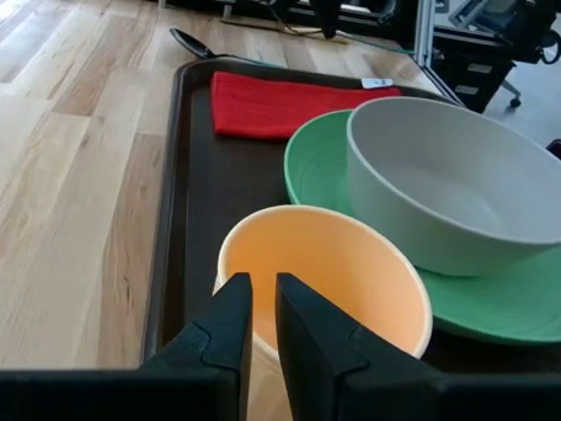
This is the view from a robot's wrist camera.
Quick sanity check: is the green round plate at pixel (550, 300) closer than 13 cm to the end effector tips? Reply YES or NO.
NO.
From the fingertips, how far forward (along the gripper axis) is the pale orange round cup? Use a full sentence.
The pale orange round cup lies ahead of the gripper tips, along the gripper axis, by 8.2 cm.
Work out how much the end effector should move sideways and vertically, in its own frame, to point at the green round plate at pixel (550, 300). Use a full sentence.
The sideways and vertical offset from the gripper's axis to the green round plate at pixel (550, 300) is 21.1 cm to the right and 8.7 cm down.
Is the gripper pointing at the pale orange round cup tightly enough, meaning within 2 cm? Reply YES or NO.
NO.
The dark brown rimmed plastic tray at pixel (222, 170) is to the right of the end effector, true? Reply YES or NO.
NO.
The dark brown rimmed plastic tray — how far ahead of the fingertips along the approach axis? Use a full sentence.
Along the tool axis, the dark brown rimmed plastic tray sits beyond the tool tip by 25.2 cm.
